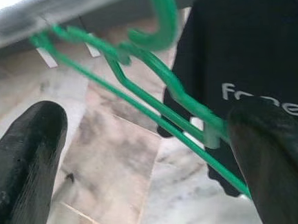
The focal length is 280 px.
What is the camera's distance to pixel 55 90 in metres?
1.084

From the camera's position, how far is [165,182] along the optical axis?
852 mm

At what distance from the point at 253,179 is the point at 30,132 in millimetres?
67

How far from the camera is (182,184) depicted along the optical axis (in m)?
0.843

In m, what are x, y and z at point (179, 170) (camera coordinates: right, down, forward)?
(0.092, 0.179, 0.865)

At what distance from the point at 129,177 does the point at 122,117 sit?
21.6 cm

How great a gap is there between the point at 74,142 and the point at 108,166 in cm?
15.8

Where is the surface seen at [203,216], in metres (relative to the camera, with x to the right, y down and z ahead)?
(0.151, 0.294, 0.792)

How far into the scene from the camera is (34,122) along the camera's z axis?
2.99 inches

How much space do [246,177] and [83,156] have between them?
0.882m

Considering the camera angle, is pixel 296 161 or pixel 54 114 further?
pixel 54 114

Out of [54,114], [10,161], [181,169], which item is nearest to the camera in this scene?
[10,161]

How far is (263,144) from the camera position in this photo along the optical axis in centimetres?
7.8

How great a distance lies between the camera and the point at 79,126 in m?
0.986

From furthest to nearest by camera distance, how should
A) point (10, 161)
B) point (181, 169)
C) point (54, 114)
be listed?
point (181, 169) → point (54, 114) → point (10, 161)

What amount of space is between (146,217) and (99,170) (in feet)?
0.694

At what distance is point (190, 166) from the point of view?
0.868m

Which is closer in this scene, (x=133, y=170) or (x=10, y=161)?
(x=10, y=161)

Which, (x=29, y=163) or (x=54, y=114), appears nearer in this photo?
(x=29, y=163)

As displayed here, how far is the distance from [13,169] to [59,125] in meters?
0.030

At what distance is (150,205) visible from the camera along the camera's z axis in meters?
0.823

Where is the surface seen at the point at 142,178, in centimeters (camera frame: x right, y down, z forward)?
(-2.1, 20.7, 86.6)

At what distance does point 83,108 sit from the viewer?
1.024m
